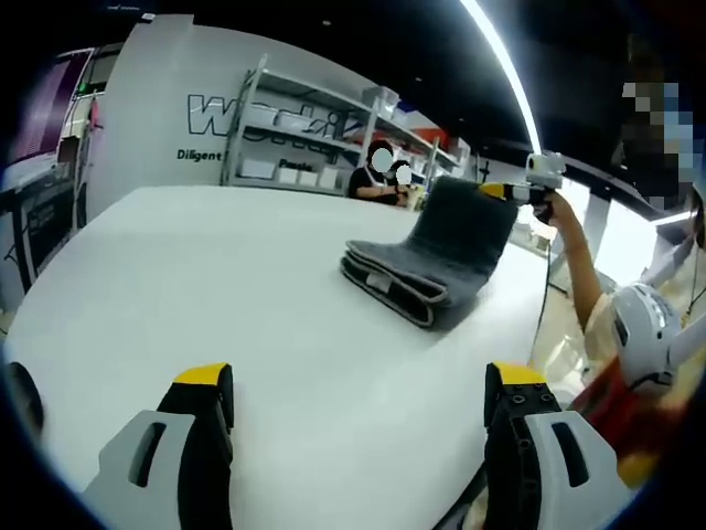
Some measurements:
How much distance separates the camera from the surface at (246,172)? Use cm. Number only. 212.8
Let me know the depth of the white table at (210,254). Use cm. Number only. 26.8
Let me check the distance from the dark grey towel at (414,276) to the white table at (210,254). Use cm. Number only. 25.8
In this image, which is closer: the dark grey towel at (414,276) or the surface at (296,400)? surface at (296,400)
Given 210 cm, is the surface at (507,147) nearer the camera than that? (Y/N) N
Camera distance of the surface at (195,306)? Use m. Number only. 0.169
